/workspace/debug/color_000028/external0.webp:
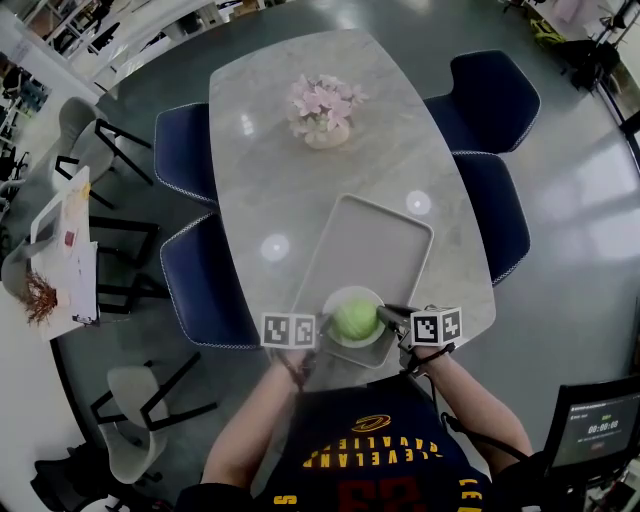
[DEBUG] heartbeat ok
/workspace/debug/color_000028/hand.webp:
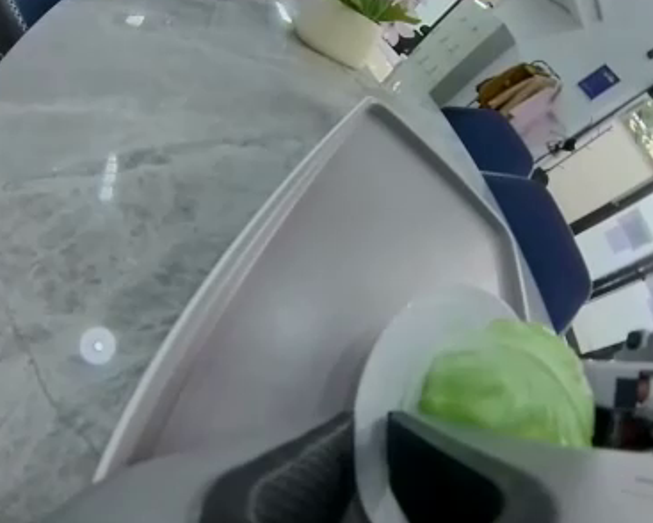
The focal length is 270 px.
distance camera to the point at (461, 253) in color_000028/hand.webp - 0.25 m
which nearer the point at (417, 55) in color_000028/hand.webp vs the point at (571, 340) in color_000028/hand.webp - the point at (571, 340) in color_000028/hand.webp
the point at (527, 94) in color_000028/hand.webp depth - 2.21 m
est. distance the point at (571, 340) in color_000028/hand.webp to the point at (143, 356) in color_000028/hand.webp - 4.23 m
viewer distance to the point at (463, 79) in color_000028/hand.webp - 3.10 m
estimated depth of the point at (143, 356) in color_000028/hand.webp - 0.10 m
